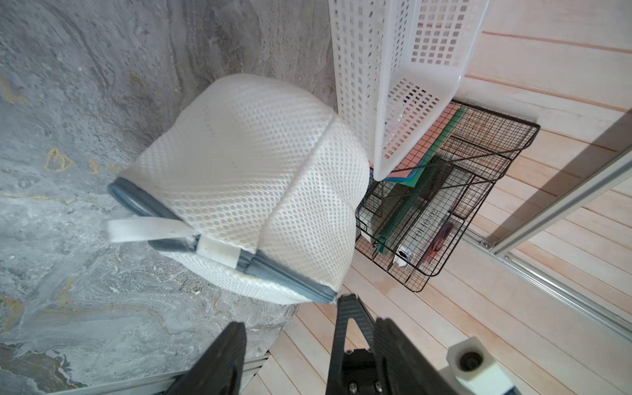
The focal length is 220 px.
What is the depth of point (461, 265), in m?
0.74
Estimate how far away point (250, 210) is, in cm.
13.6
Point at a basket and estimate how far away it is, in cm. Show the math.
Position in the image: (413, 223)
Edges: (377, 264), (487, 109)
Apparent size = √((487 − 377)² + (264 − 109)²) = 190 px
Physical size ≈ 49.7 cm
Distance = focal length × physical size / apparent size = 220 × 49.7 / 190 = 57.5 cm
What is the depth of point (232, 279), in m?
0.14
